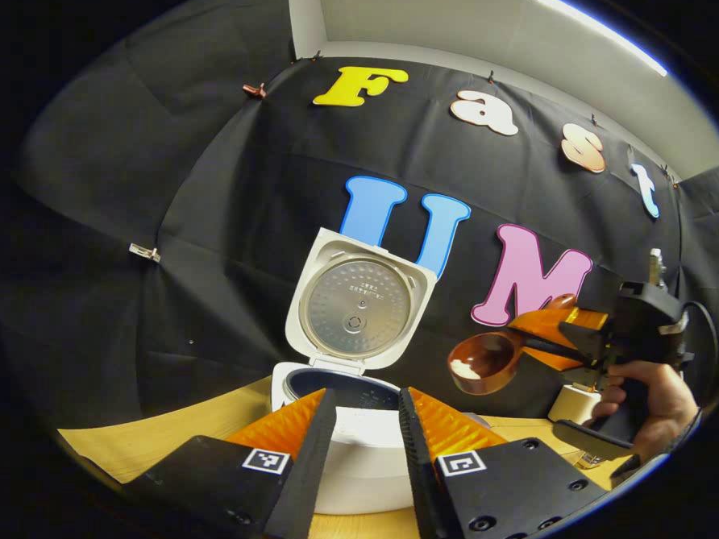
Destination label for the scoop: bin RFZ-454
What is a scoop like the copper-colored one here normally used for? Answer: It is normally used for scooping up and transferring food or ingredients.
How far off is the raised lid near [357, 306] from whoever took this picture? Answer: Estimated at 43.5 cm.
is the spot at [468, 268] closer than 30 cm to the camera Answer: no
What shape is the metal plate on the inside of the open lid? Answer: The metal plate is round.
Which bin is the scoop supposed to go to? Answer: Bin RFZ-454
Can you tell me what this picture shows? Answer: A white appliance with its lid open sits on a wooden table between two gripper jaws, while a hand on the right works another gripper holding a copper-colored scoop, in front of a black cloth with colorful letters.
